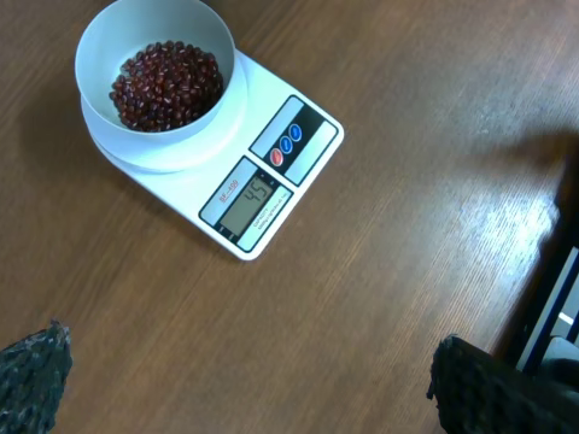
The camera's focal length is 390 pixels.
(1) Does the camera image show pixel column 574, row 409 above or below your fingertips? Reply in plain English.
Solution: In the camera image, pixel column 574, row 409 is below the fingertips.
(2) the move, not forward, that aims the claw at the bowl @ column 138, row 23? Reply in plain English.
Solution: Correction is 9.9 cm to the left and 7.5 cm up.
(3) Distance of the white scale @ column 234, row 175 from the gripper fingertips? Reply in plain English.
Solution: The white scale is 25.8 cm away.
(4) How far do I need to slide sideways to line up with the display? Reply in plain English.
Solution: Around 0.8 cm to the left.
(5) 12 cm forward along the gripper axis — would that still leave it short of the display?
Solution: yes
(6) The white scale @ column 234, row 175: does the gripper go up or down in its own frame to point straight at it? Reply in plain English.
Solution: In the gripper's own frame, pointing straight at the white scale @ column 234, row 175 requires the gripper to move down.
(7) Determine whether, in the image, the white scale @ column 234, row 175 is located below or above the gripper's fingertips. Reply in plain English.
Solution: In the image, the white scale @ column 234, row 175 is above the gripper's fingertips.
